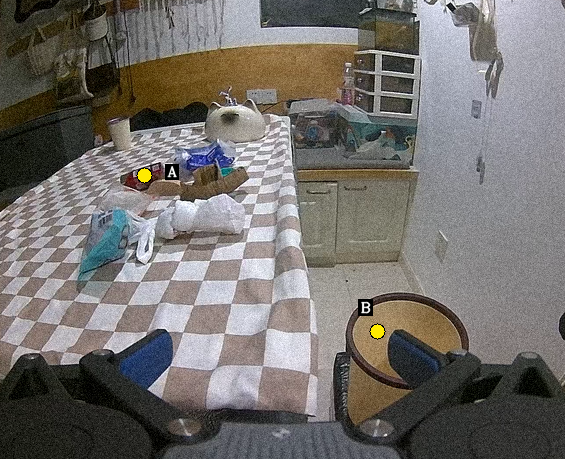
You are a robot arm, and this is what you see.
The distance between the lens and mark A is 57.4 cm.
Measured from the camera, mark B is 69.2 cm away.
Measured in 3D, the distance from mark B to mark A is 59.2 cm.
